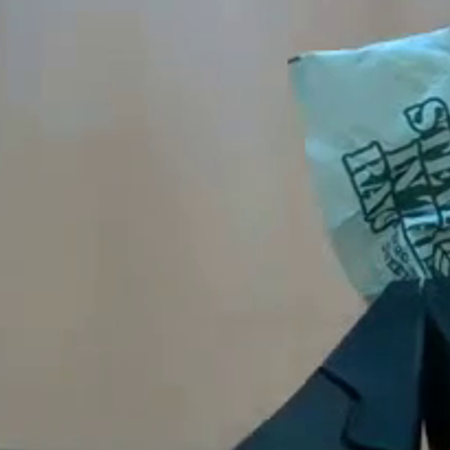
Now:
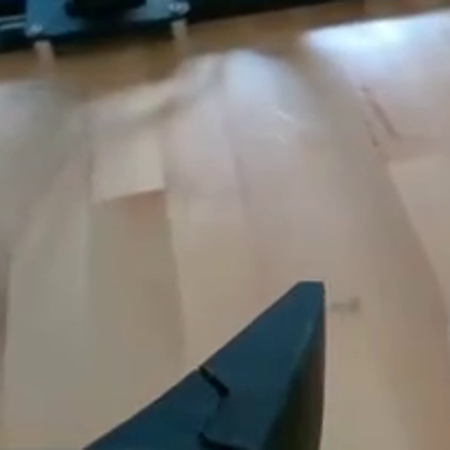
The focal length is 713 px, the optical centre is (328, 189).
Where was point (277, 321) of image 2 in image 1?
on the gripper
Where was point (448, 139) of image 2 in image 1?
out of view
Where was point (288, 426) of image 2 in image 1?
on the gripper
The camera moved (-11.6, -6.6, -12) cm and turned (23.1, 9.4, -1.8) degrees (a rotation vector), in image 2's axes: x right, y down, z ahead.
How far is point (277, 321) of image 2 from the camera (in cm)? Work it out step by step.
Match in image 1: it moves with the camera, so can't triangulate
Depth by eye ≈ 8.8 cm
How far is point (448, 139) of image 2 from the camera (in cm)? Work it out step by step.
Match in image 1: out of view, so can't triangulate
Depth by eye ≈ 47.1 cm
